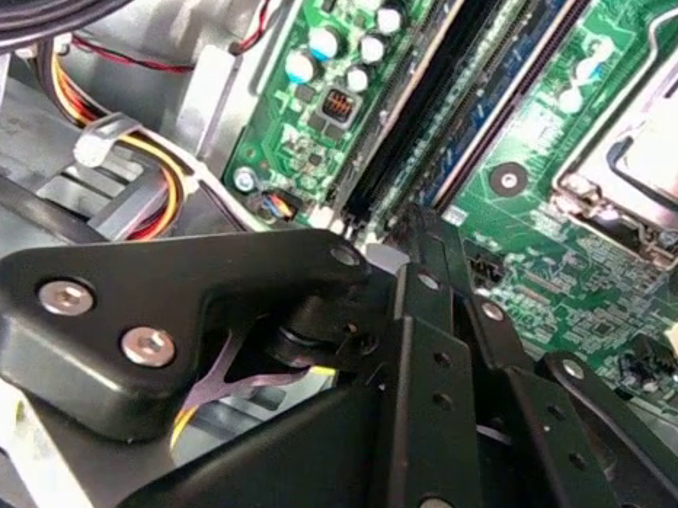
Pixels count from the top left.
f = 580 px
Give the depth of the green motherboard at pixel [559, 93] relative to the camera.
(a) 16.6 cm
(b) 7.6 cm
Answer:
(a)
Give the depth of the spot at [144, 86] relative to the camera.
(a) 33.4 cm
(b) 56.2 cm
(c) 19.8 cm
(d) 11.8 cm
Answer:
(c)
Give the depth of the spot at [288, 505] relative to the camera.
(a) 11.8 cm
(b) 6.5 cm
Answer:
(b)
